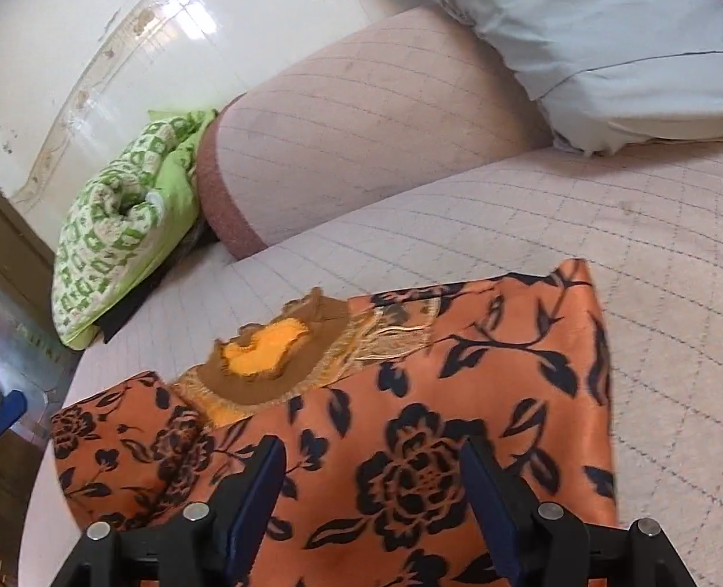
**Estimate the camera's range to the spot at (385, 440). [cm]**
18.6 cm, roughly.

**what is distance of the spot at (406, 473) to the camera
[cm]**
The camera is 16.5 cm from the spot at (406, 473).

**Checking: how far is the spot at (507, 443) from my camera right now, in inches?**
About 5.7 in from the camera.

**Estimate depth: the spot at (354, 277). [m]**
It's roughly 0.331 m from the lens.

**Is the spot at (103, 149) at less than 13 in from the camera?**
No

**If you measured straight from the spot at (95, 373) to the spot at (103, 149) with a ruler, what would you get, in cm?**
Looks like 66.5 cm.

